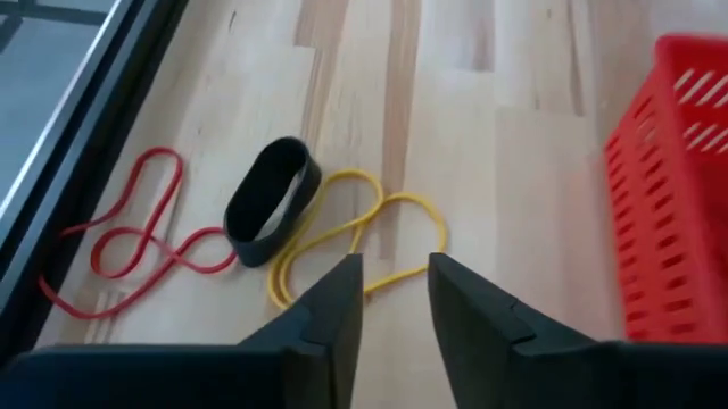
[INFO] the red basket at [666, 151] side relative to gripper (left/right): Right.
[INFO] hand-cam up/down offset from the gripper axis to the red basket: 0.031 m up.
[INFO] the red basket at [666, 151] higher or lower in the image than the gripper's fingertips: Higher.
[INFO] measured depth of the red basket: 0.126 m.
